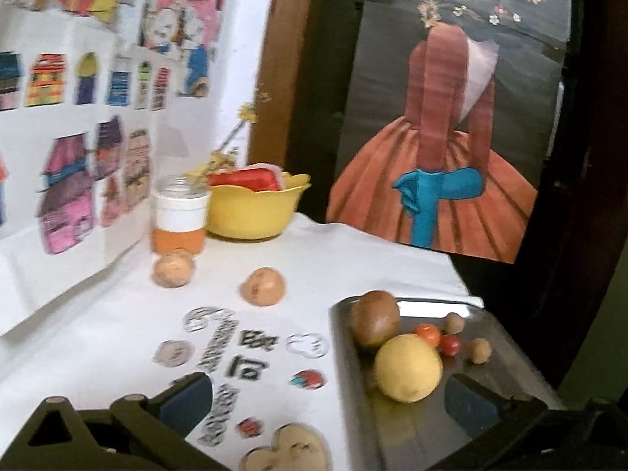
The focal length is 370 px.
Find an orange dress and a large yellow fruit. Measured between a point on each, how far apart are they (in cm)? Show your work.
Orange dress: pixel (486, 225), depth ≈ 97.8 cm
Large yellow fruit: pixel (407, 369), depth ≈ 28.7 cm
Gap in the image plane ≈ 46.7 cm
Depth gap = 97.8 - 28.7 = 69.1 cm
Straight-line distance = √(gap in the image plane² + depth gap²) = √(46.7² + 69.1²) = 83.4 cm
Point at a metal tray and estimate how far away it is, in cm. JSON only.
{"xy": [402, 440], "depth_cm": 26.4}
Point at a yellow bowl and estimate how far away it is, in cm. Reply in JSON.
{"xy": [239, 212], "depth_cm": 53.4}
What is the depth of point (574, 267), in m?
0.88
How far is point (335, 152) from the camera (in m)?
0.90
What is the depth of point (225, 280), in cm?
46.2
